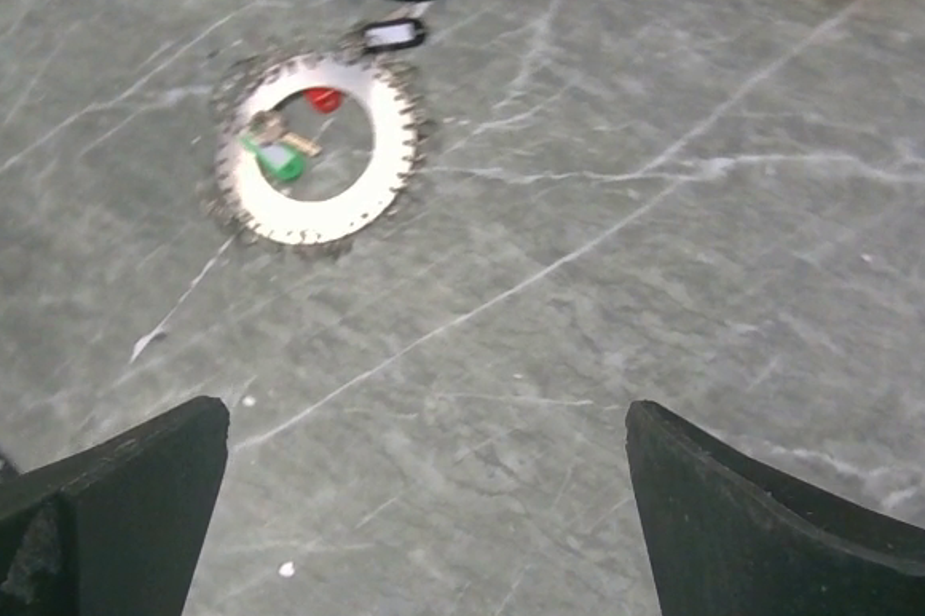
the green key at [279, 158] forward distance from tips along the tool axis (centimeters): 31.1
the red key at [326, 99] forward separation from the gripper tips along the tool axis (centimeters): 34.9
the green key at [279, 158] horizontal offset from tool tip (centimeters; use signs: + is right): -11.2
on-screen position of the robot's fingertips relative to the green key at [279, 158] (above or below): below
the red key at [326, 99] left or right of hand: left
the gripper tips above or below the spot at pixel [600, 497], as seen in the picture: above
